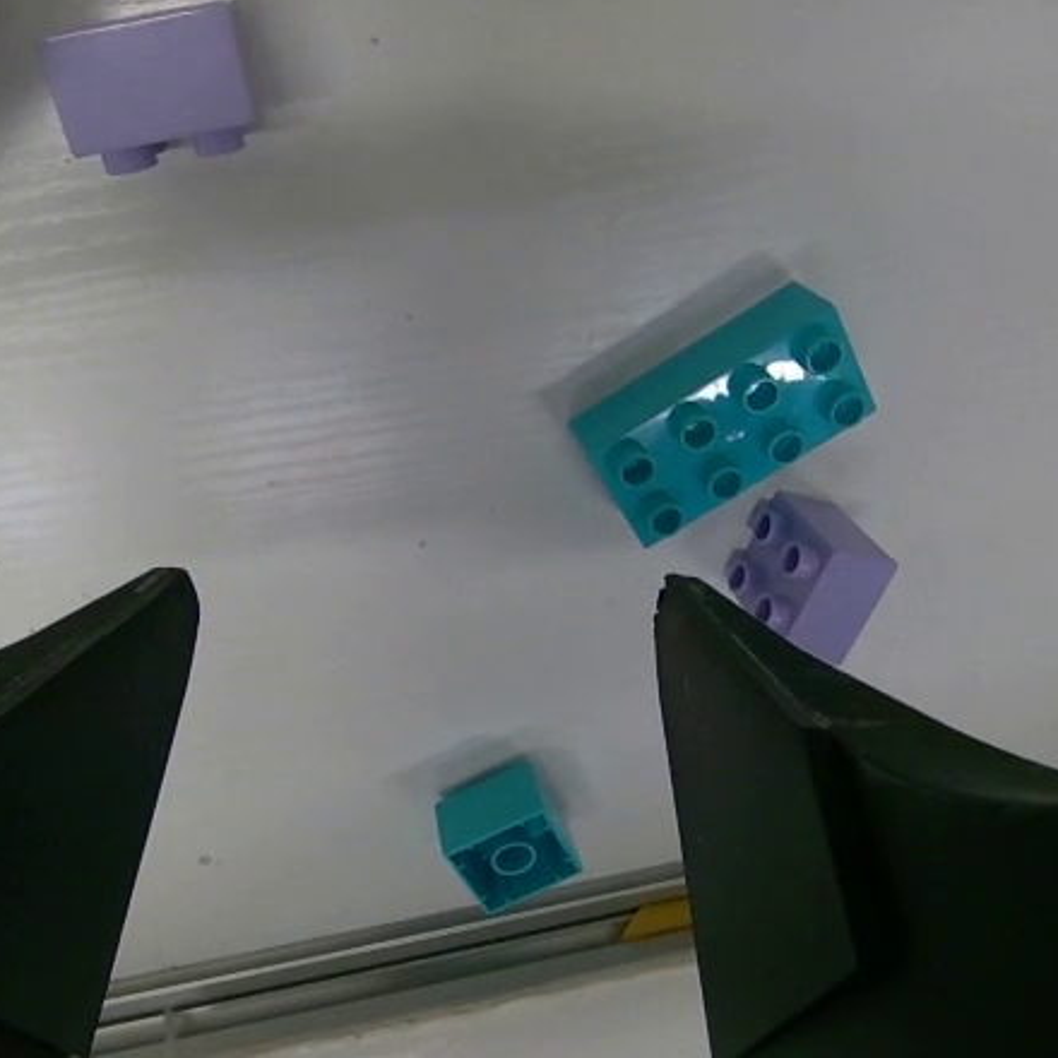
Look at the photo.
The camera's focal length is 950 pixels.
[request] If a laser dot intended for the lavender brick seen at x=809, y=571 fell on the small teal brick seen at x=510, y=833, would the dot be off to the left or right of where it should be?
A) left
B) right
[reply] A)
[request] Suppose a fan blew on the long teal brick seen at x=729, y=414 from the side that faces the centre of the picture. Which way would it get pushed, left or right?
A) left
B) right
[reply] B)
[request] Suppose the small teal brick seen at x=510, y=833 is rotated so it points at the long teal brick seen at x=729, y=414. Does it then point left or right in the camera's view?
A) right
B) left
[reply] A)
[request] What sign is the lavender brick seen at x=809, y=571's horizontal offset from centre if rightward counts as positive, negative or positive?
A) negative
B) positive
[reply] B)
